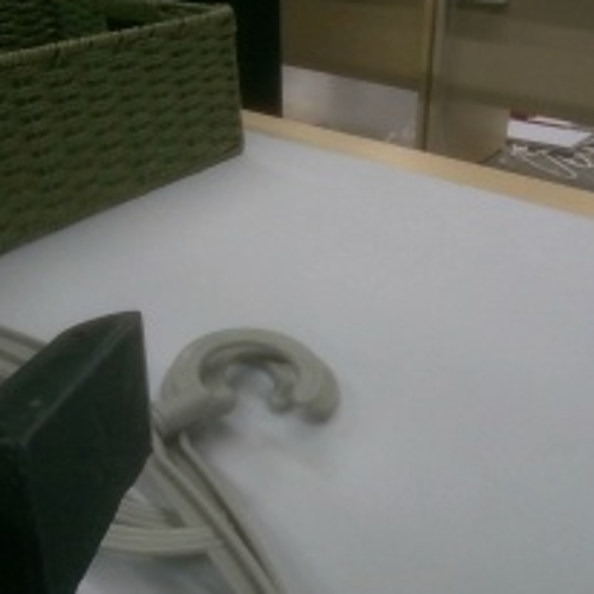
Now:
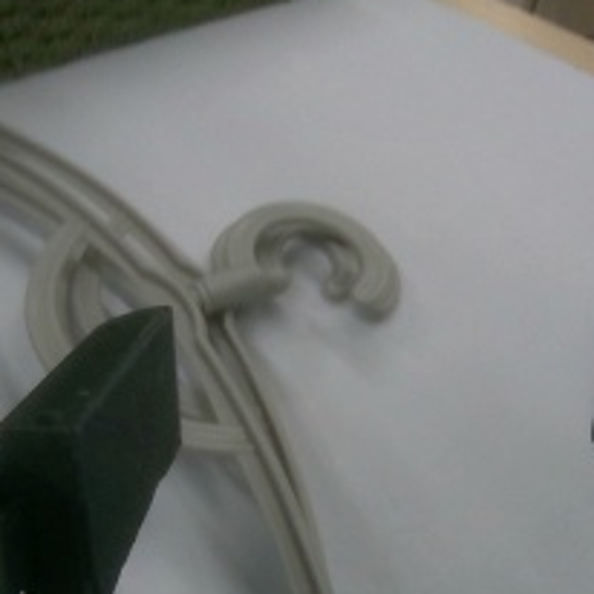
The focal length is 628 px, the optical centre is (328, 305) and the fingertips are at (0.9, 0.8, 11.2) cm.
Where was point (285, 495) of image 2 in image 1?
[261, 582]
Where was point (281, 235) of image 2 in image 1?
[221, 361]
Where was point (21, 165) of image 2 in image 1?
out of view
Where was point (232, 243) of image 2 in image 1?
[177, 372]
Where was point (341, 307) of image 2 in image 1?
[287, 415]
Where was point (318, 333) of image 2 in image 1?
[270, 442]
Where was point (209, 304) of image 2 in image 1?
[164, 428]
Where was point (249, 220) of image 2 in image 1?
[191, 350]
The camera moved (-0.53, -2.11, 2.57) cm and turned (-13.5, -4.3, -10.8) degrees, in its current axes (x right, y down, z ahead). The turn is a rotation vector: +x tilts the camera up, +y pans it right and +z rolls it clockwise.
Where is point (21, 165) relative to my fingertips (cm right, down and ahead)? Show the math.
Match in image 1: out of view, so can't triangulate
Depth by eye ≈ 28.6 cm
Right of the camera = (x − centre x) × depth ÷ focal length = (21 − 328) × 28.6 ÷ 628 = -14.0 cm
Down from the camera = (y − centre y) × depth ÷ focal length = (165 − 305) × 28.6 ÷ 628 = -6.4 cm
Offset = (right, down, depth) − fingertips = (-14.0, -6.4, 28.6) − (0.9, 0.8, 11.2) = (-14.9, -7.2, 17.4) cm
Would the fingertips close on that exact spot? no
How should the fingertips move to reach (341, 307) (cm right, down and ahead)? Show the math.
Match in image 1: (287, 415)
Lens distortion: small
Corrected for the turn = (287, 415) rotated by (13.5, 4.3, 10.8) degrees = (329, 262)
Disparity in y = 262 − 307 = -45 px
Pixels from centre = 262 − 305 = -43 px
Depth = (focal length × move down − pixels from centre × move ahead) ÷ disparity = (628 × (-2.11) − (-43) × 2.57) ÷ (-45) = (-1325.08 − (-110.51)) ÷ (-45) = -1214.57 ÷ (-45) = 27.0 cm
Right of the camera = (x − centre x) × depth ÷ focal length = (341 − 328) × 27.0 ÷ 628 = 0.6 cm
Down from the camera = (y − centre y) × depth ÷ focal length = (307 − 305) × 27.0 ÷ 628 = 0.1 cm
Offset = (right, down, depth) − fingertips = (0.6, 0.1, 27.0) − (0.9, 0.8, 11.2) = (-0.3, -0.7, 15.8) cm
Would the fingertips close on that exact spot? no
